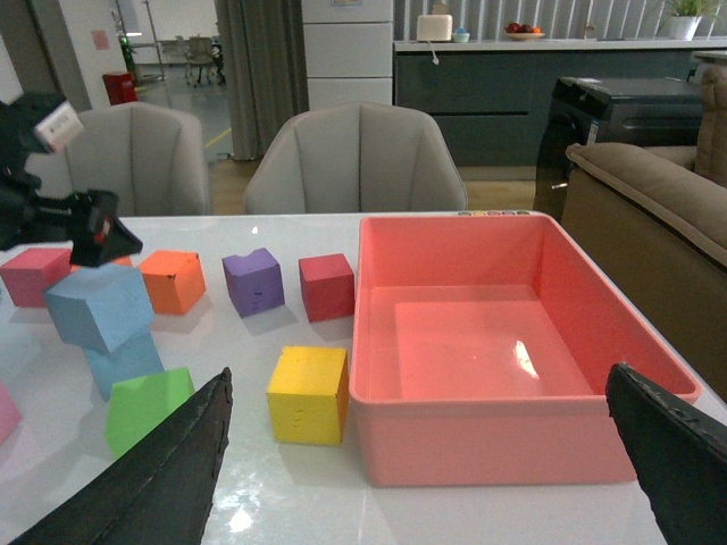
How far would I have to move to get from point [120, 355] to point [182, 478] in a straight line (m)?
0.418 m
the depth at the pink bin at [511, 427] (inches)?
12.5 in
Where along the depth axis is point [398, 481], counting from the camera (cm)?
35.8 cm
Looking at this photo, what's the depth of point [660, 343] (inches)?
13.8 in
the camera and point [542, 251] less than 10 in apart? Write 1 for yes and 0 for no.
0
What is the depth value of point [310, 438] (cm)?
40.0 cm
